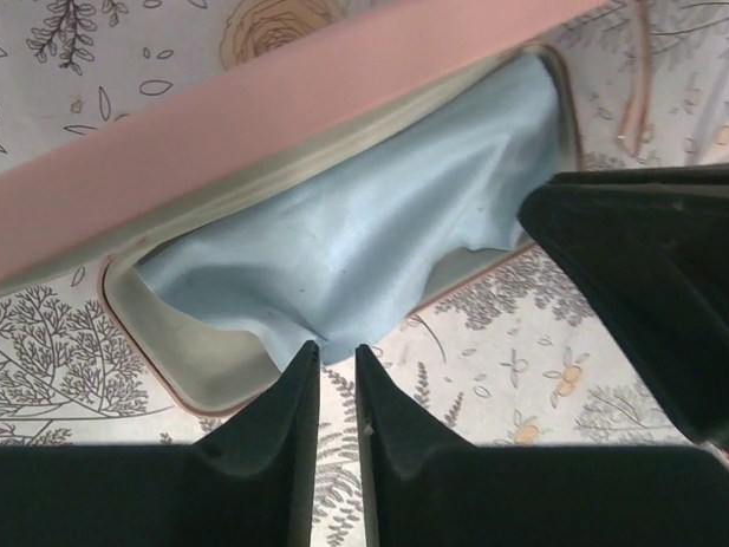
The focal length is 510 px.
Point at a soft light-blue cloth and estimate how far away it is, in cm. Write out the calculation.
Location: (307, 268)
Endpoints: (210, 325), (558, 141)
Span in pixels = sqrt((558 - 210)**2 + (325 - 141)**2) = 394 px
Real span ~ 12.6 cm
Depth = focal length * real span / span in pixels = 510 * 12.6 / 394 = 16.3 cm
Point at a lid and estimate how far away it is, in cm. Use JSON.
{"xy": [66, 209], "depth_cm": 7.4}
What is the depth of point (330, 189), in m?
0.155
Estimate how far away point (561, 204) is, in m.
0.142
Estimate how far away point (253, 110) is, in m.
0.076
